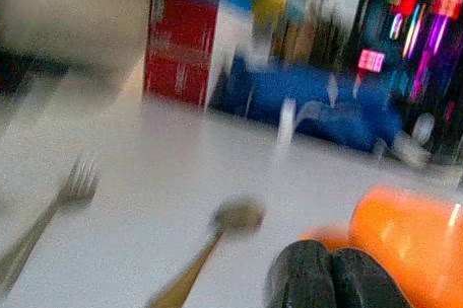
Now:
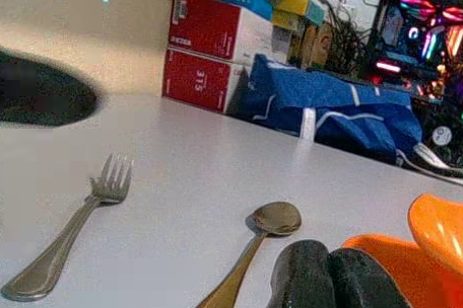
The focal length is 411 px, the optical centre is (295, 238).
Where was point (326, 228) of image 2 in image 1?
[288, 225]
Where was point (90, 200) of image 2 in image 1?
[55, 202]
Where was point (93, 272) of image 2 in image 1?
[51, 270]
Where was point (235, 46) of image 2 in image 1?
[214, 43]
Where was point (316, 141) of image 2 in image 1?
[295, 137]
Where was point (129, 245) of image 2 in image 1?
[89, 245]
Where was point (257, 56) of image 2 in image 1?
[237, 53]
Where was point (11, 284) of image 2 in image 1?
out of view
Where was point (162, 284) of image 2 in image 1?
[117, 281]
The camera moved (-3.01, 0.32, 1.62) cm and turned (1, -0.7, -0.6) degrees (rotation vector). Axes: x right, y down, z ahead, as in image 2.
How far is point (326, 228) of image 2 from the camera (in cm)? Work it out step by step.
Match in image 1: (288, 225)
Lens distortion: small
Corrected for the turn = (288, 225) rotated by (-1, 0.7, 0.6) degrees = (293, 232)
Shift in x = 293 - 326 = -33 px
Pixels from centre = 293 - 295 = -2 px
Depth = (focal length * move right - pixels from centre * move ahead) / shift = (411 * (-3.01) - (-2) * 1.62) / (-33) = (-1237.11 - (-3.24)) / (-33) = -1233.87 / (-33) = 37.4 cm
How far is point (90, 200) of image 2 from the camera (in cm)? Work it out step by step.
Match in image 1: (55, 202)
Lens distortion: small
Corrected for the turn = (55, 202) rotated by (-1, 0.7, 0.6) degrees = (62, 207)
Shift in x = 62 - 90 = -28 px
Pixels from centre = 62 - 295 = -233 px
Depth = (focal length * move right - pixels from centre * move ahead) / shift = (411 * (-3.01) - (-233) * 1.62) / (-28) = (-1237.11 - (-377.46)) / (-28) = -859.65 / (-28) = 30.7 cm
